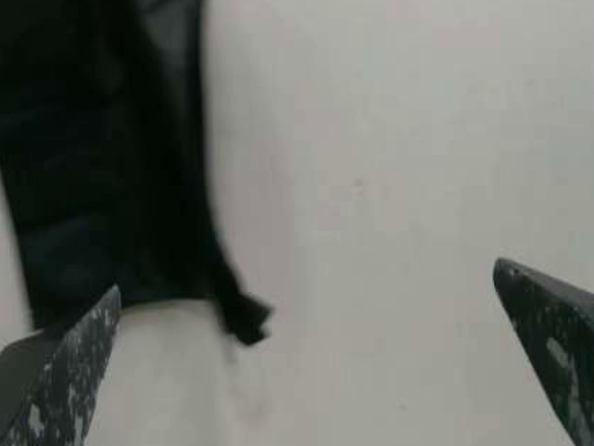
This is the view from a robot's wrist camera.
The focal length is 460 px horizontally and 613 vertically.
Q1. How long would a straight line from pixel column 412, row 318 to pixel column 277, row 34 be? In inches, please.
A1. 9.4

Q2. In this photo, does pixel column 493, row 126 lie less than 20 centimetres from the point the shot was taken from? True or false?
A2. false

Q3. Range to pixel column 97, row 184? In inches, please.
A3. 15.9

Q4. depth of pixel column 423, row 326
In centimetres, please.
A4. 46.1

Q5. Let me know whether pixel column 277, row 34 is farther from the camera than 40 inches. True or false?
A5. false

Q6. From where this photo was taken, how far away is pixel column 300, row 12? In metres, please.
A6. 0.405

